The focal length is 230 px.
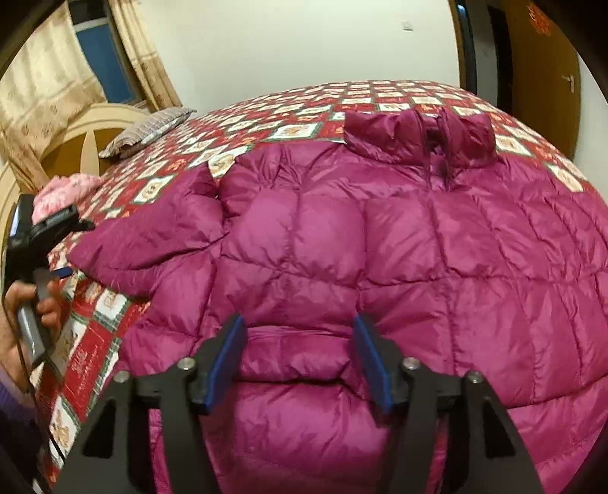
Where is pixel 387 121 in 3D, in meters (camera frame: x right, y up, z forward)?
(0.081, 0.129, 0.174)

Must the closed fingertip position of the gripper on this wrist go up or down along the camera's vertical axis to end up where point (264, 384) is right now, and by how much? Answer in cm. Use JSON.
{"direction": "down", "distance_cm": 2.5}

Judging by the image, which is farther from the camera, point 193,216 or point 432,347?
point 193,216

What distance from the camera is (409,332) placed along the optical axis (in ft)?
0.331

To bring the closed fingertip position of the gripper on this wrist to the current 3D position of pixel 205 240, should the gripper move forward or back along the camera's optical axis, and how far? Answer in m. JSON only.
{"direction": "forward", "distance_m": 0.036}

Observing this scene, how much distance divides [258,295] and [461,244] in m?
0.125

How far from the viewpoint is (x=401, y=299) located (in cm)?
11.3

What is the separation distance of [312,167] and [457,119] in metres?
0.149

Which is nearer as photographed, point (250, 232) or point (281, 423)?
point (281, 423)

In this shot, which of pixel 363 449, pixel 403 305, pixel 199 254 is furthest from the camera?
pixel 199 254

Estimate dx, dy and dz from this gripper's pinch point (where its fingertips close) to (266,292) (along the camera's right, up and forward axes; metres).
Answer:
(-0.019, 0.020, 0.002)

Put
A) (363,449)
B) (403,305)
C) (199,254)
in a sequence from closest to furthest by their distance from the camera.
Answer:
(363,449)
(403,305)
(199,254)

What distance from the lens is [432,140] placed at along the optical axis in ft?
0.553

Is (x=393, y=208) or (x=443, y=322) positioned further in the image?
(x=393, y=208)

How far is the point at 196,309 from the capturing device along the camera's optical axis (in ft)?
0.434

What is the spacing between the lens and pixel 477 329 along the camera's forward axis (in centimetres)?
8.5

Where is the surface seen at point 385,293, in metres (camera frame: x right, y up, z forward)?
(0.047, -0.016, 0.119)

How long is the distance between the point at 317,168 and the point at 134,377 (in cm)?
20.7

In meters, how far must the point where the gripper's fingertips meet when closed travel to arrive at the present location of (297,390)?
0.037

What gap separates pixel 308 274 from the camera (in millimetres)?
134

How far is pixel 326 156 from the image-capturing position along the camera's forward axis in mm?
210

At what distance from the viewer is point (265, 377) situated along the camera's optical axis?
0.107 m

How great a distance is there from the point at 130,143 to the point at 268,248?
1.101m

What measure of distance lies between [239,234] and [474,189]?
0.190 metres

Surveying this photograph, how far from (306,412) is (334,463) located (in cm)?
2.9

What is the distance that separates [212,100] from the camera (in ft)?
4.850

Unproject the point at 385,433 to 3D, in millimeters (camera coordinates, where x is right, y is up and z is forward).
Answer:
(38, -74, 77)
